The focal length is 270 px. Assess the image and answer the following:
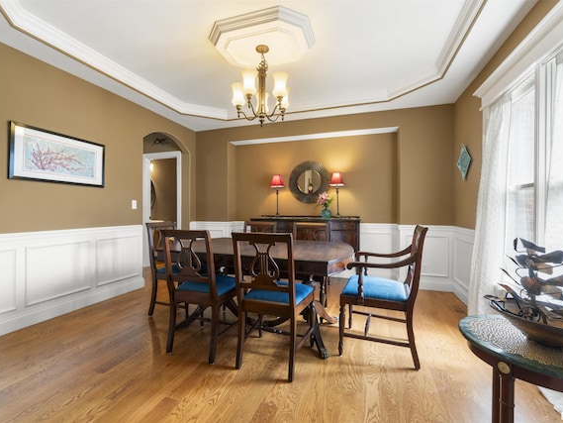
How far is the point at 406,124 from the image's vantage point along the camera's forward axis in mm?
3842

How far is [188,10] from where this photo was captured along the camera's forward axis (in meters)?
2.07

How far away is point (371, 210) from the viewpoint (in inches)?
168

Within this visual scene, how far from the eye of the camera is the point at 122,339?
2251 mm

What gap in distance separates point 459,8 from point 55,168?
3.78 m

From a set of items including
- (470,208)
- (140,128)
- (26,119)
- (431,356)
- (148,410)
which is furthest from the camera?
(140,128)

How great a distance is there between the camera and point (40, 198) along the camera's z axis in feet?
8.43

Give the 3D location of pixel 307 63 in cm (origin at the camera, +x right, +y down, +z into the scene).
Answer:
(27, -153, 285)

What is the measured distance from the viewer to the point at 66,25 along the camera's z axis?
223 cm

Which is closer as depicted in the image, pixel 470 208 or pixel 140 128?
pixel 470 208

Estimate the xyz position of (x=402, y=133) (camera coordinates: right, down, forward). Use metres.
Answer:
(1.68, -1.09, 3.85)

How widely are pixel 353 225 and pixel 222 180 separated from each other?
233 centimetres

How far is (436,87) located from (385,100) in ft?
1.91

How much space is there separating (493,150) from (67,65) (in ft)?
13.2

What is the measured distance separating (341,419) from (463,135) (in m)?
3.30

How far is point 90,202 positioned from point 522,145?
164 inches

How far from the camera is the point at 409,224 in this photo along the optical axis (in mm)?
3866

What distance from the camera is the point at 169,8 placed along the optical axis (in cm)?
206

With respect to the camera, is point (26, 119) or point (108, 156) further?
point (108, 156)

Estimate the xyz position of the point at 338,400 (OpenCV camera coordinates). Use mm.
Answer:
(326, 1076, 1572)

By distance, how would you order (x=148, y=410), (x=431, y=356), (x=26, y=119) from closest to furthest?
(x=148, y=410)
(x=431, y=356)
(x=26, y=119)

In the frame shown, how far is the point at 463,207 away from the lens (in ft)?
10.9

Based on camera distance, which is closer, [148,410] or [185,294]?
[148,410]
